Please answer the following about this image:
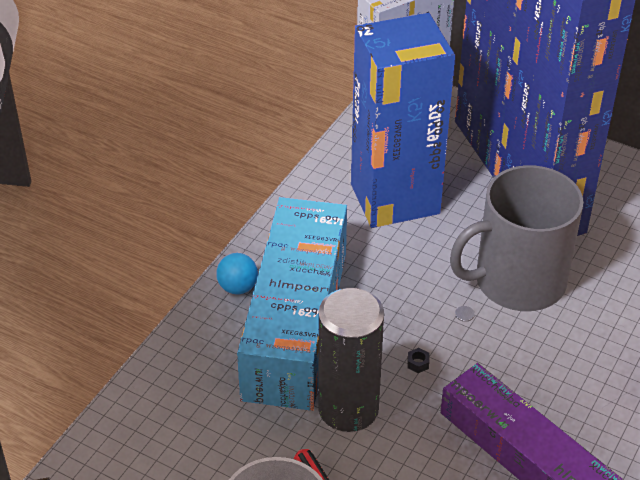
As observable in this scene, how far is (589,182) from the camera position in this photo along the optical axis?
1263 millimetres

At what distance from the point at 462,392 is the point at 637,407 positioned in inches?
6.42

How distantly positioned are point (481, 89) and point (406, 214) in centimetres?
15.2

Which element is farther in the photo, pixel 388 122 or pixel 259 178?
pixel 259 178

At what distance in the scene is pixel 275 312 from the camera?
3.773ft

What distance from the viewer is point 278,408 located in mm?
1160

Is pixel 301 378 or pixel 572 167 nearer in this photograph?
pixel 301 378

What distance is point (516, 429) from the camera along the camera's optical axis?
43.29 inches

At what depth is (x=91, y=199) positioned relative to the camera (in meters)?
2.441

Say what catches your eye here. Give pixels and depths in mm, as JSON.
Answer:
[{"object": "nut", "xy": [418, 365], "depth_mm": 1182}, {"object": "mug", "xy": [520, 252], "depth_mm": 1190}]

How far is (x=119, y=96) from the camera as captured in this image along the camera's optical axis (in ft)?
8.710

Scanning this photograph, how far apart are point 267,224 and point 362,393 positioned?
10.97 inches

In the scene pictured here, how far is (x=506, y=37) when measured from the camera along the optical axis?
125.7 cm

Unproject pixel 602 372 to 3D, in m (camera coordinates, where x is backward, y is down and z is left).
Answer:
(-1.191, 0.120, -0.255)

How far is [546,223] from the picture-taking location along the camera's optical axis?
1.269 meters

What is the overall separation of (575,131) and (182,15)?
1.773 meters

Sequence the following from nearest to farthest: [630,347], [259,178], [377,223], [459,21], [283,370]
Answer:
1. [283,370]
2. [630,347]
3. [377,223]
4. [459,21]
5. [259,178]

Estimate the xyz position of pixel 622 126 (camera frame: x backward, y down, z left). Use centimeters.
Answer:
(-161.9, -13.9, -37.2)
